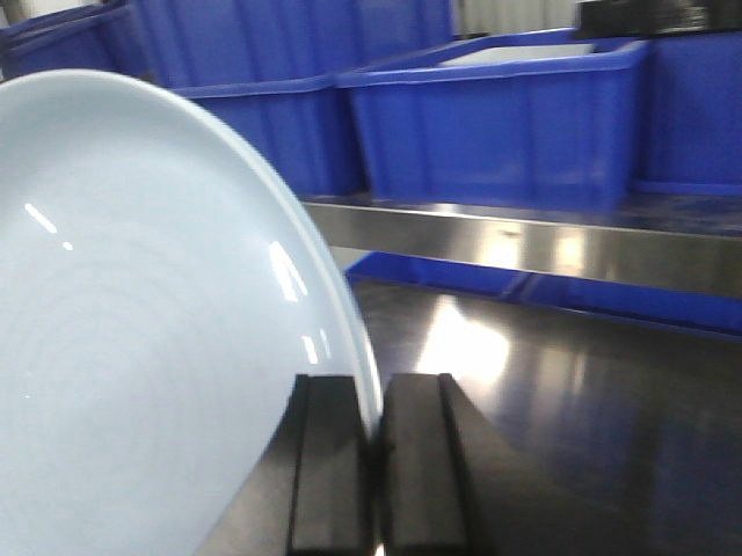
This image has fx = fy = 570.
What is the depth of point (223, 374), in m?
0.151
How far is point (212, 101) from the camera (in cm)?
76.7
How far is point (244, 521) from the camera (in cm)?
7.9
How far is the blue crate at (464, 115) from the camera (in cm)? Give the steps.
Real size ≈ 32.9 cm
Edge pixels: (355, 111), (636, 122)
Size in pixels = sqrt((636 - 355)^2 + (122 - 111)^2) = 281 px
Depth = focal length * real size / size in pixels = 570 * 32.9 / 281 = 66.7 cm
